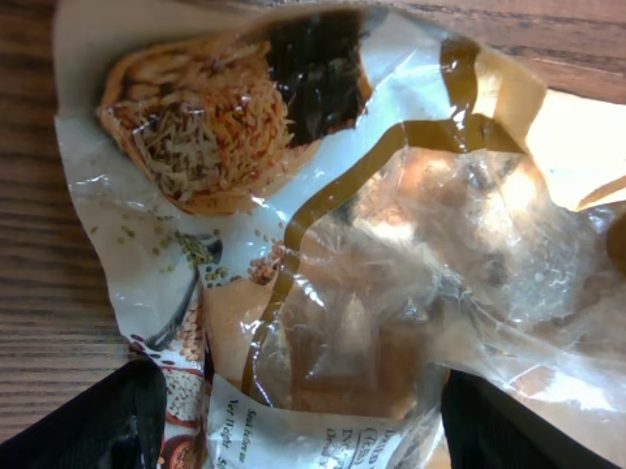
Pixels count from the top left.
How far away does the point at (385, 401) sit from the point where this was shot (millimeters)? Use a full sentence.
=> The point at (385, 401) has a depth from the camera of 89 millimetres.
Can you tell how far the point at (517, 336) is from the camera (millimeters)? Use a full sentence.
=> The distance between the camera and the point at (517, 336) comes out to 113 millimetres.
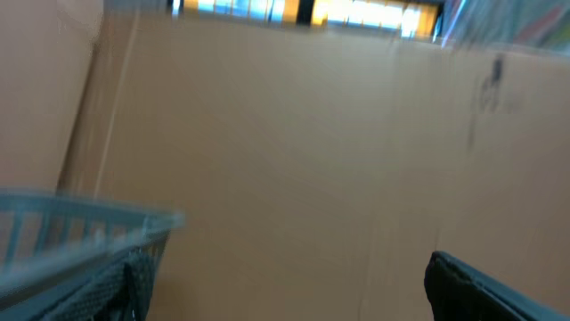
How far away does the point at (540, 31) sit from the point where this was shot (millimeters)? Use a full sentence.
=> The point at (540, 31) has a depth from the camera of 1814 millimetres.
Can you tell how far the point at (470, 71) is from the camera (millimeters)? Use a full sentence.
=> The distance between the camera and the point at (470, 71) comes out to 655 millimetres.
